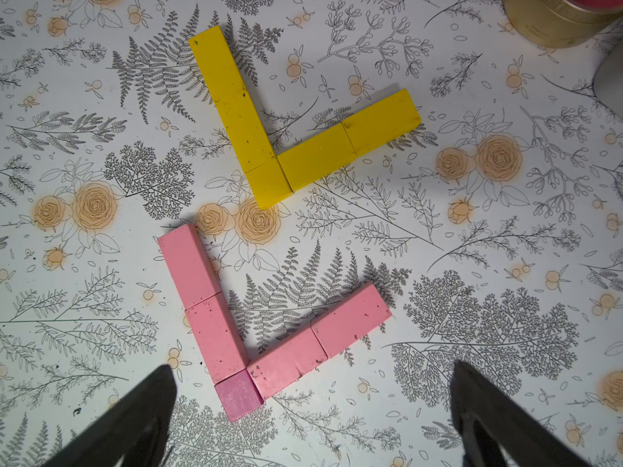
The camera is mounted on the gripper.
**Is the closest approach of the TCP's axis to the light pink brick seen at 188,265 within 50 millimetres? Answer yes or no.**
No

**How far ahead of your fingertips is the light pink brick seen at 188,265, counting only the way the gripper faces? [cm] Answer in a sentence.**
To be level with the light pink brick seen at 188,265, the gripper must still advance 12.9 centimetres.

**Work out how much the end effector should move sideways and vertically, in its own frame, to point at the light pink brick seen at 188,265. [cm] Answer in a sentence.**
The alignment correction needed for the light pink brick seen at 188,265 in the end effector's frame is 10.3 centimetres to the left and 4.8 centimetres down.

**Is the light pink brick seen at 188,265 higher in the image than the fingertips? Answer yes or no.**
Yes.

